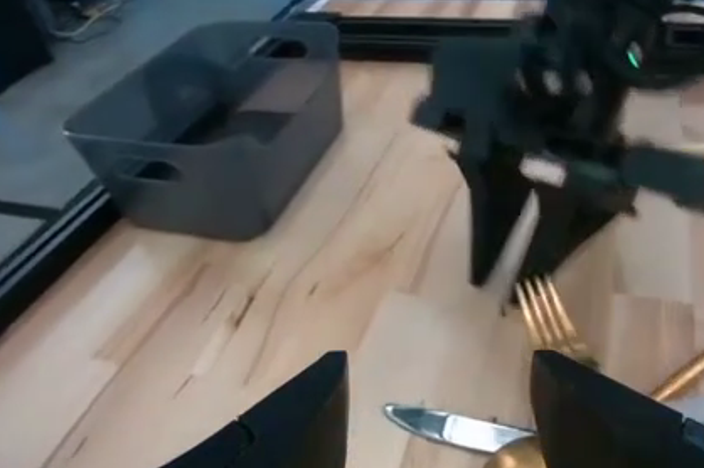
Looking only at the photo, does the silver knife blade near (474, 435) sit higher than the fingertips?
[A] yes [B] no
[B]
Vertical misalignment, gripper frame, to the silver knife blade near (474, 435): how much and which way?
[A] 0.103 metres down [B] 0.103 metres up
[A]
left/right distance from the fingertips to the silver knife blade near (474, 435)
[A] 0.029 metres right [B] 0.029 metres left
[A]
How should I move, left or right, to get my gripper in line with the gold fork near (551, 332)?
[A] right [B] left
[A]
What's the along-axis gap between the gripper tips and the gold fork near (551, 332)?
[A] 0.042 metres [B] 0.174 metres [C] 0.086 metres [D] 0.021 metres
[B]
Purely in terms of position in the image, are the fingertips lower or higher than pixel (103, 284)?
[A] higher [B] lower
[B]
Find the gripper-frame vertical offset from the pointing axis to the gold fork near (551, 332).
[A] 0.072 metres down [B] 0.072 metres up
[A]
